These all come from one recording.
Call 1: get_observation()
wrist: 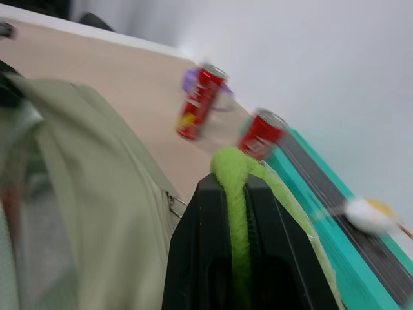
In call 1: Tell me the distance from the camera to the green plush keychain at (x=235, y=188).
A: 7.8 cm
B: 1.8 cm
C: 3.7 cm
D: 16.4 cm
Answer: A
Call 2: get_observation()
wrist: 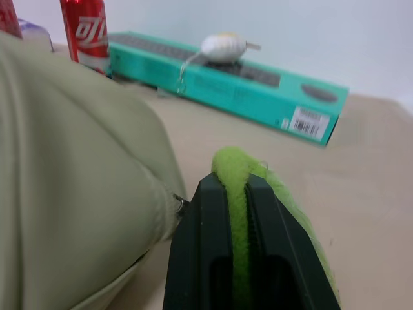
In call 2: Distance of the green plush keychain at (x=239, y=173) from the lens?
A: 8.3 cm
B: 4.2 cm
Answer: A
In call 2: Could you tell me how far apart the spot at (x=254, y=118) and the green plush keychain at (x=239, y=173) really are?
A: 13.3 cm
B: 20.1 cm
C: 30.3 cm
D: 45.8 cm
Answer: C
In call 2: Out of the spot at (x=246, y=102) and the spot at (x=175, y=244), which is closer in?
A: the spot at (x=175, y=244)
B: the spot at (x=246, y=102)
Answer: A
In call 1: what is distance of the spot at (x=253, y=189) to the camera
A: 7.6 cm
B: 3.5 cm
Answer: A
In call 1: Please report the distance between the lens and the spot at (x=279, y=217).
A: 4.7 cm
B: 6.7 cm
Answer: B
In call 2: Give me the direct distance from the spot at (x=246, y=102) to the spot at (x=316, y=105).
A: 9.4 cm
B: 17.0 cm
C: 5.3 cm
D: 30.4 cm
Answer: A
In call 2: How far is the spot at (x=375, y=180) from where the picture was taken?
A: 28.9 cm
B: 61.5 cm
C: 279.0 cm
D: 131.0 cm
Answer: A
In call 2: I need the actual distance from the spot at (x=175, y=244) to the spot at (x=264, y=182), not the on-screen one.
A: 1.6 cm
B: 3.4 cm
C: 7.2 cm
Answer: B
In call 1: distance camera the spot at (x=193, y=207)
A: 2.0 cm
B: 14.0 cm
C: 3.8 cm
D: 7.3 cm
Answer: D
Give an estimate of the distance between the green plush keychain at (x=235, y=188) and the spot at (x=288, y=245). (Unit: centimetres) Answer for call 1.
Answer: 2.3 cm
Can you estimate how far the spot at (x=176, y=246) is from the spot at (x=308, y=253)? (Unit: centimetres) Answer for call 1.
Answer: 3.2 cm
